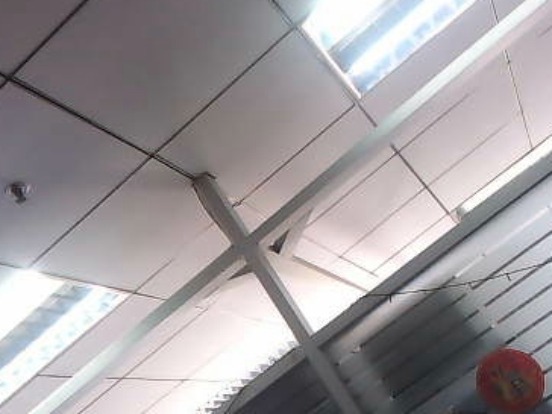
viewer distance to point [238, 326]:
124.2 inches
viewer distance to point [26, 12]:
58.7 inches
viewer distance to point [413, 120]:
85.5 inches
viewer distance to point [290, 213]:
83.4 inches
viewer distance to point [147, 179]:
83.0 inches
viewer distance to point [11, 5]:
57.6 inches
